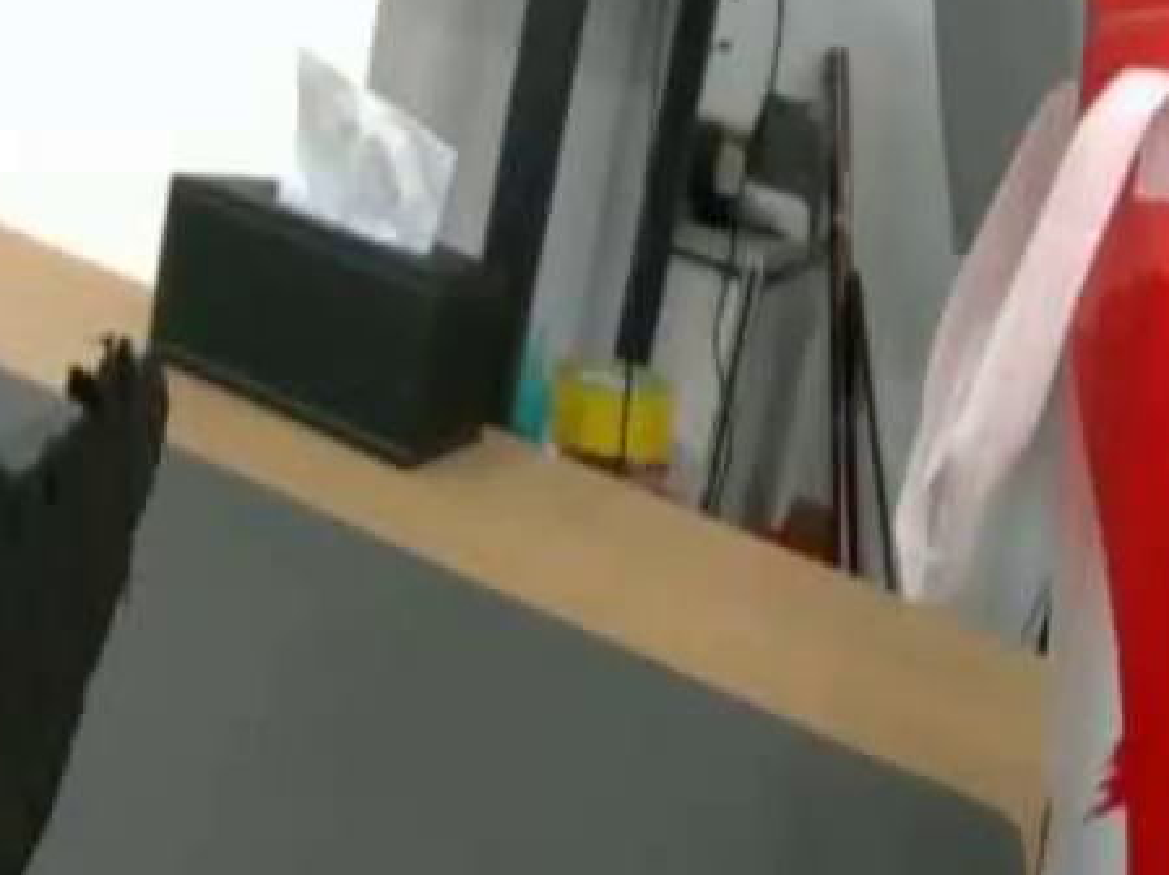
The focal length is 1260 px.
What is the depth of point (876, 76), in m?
2.884
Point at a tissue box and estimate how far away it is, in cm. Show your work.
Position in the image: (363, 339)
Endpoints: (163, 259), (504, 387)
Size in pixels = √((504 - 163)² + (387 - 259)²) = 364 px
Physical size ≈ 26.1 cm
Depth = focal length × physical size / size in pixels = 1260 × 26.1 / 364 = 90.3 cm
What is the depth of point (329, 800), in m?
0.456
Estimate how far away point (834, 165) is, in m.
2.811
